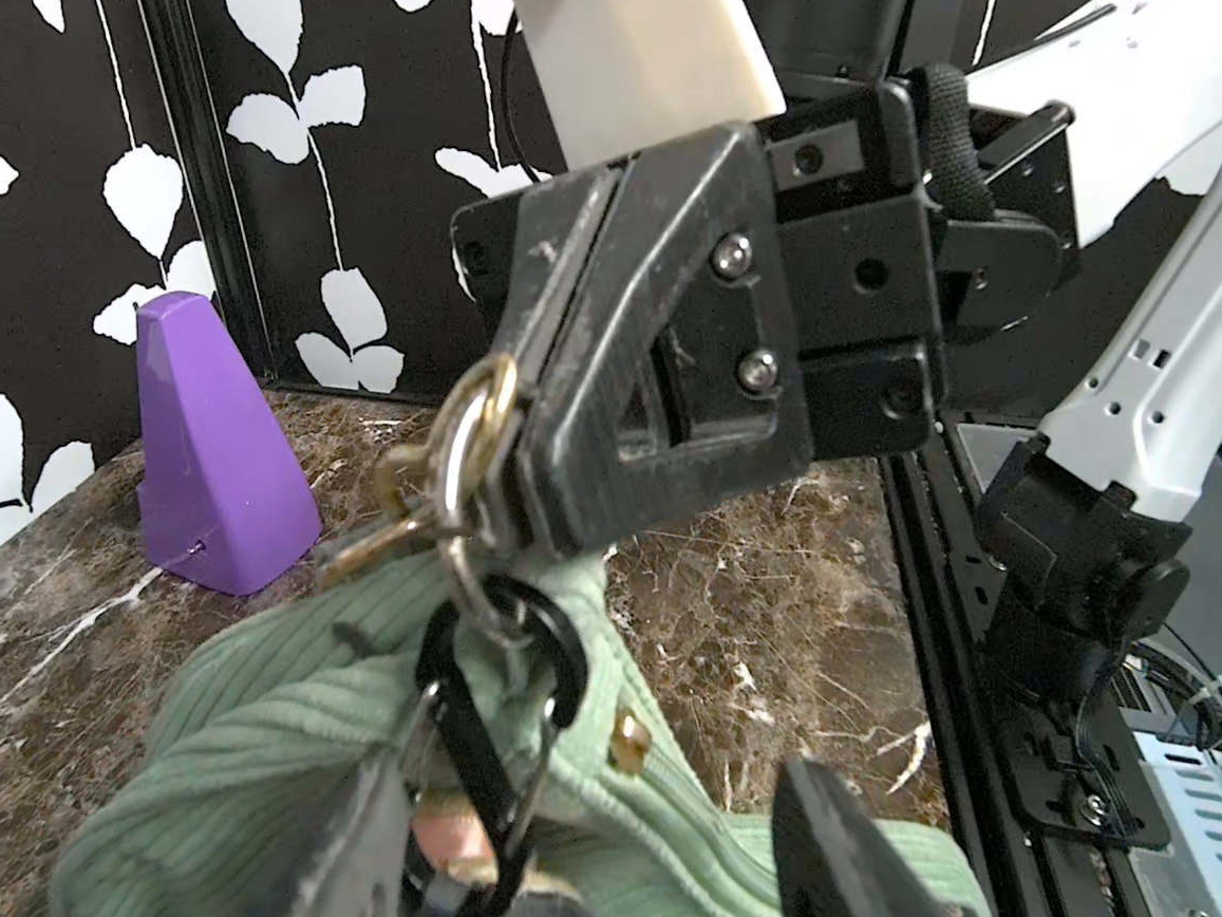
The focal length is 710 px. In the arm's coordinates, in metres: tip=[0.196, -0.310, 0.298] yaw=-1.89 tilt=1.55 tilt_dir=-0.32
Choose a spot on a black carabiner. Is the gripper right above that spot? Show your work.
Black carabiner: at (472, 752)
Going straight down, the gripper lands at: (585, 791)
Gap right in the picture ≈ -0.014 m
Gap up in the picture ≈ -0.002 m
Picture right, in the arm's axes = (cos(yaw), sin(yaw)) = (cos(-1.89), sin(-1.89)) = (-0.314, -0.949)
Picture up, in the arm's axes = (-sin(yaw), cos(yaw)) = (0.949, -0.314)
Move = gap right × picture right + gap up × picture up = -0.014 × (-0.314, -0.949) + (-0.002) × (0.949, -0.314) = (0.002, 0.014) m
New position = tip + move = (0.196, -0.310) + (0.002, 0.014) = (0.198, -0.296) m
Length of the move = √(0.002² + 0.014²) = 0.014 m
Lined up (within 0.02 m)? 0.014 < 0.02, so yes
